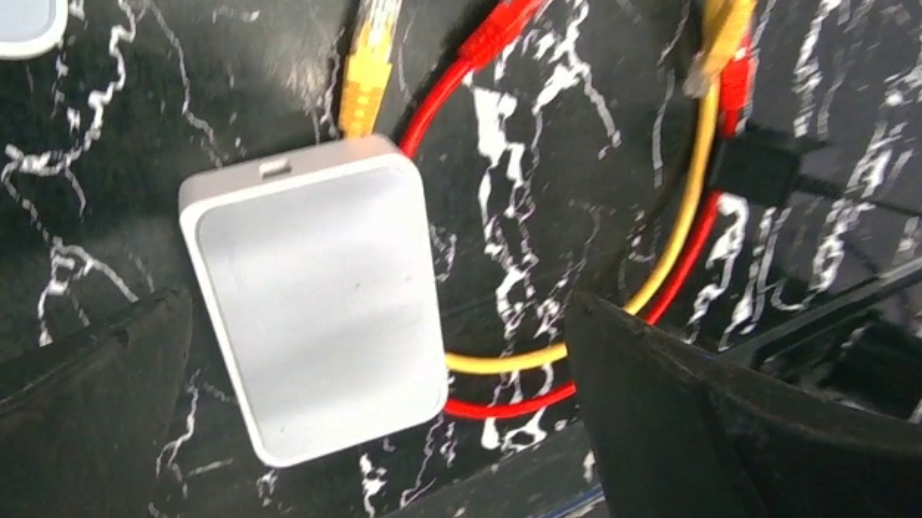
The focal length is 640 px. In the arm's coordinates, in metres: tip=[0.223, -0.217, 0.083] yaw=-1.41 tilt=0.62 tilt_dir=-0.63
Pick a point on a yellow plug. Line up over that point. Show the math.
Yellow plug: at (368, 68)
Spot straight below the gripper: (308, 231)
Offset right in the image ≈ 0.028 m
Offset up in the image ≈ 0.040 m
Image right, in the arm's axes = (cos(yaw), sin(yaw)) = (cos(-1.41), sin(-1.41)) = (0.160, -0.987)
Image up, in the arm's axes = (-sin(yaw), cos(yaw)) = (0.987, 0.160)
Move = offset right × image right + offset up × image up = 0.028 × (0.160, -0.987) + 0.040 × (0.987, 0.160) = (0.044, -0.021) m
New position = tip + move = (0.223, -0.217) + (0.044, -0.021) = (0.267, -0.238) m
Length of the move = √(0.044² + (-0.021)²) = 0.049 m
Lined up before the move (within 0.02 m)? 0.049 ≥ 0.02, so no
